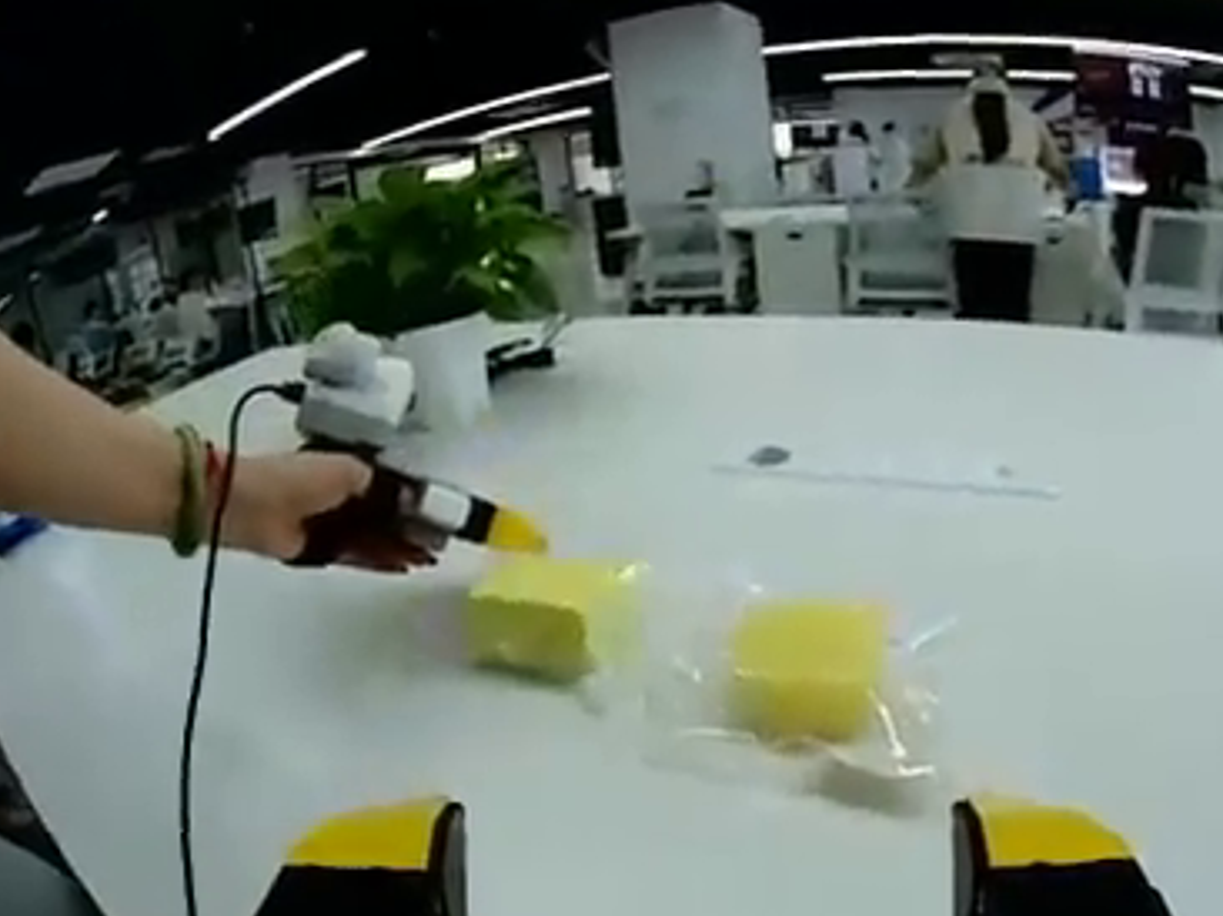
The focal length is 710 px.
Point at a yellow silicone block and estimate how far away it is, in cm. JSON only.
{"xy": [810, 660], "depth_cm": 33.2}
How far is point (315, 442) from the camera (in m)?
0.384
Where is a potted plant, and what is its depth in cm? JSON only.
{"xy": [409, 262], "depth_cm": 69.9}
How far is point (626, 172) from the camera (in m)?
5.188
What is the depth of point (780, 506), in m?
0.562
